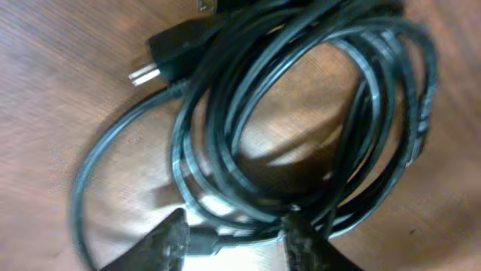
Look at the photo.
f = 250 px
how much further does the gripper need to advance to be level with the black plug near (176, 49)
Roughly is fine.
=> Looks like 0.03 m.
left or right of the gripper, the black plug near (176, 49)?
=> Should be left.
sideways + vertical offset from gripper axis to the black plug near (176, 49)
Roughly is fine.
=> Move the gripper 0.02 m left and 0.06 m up.
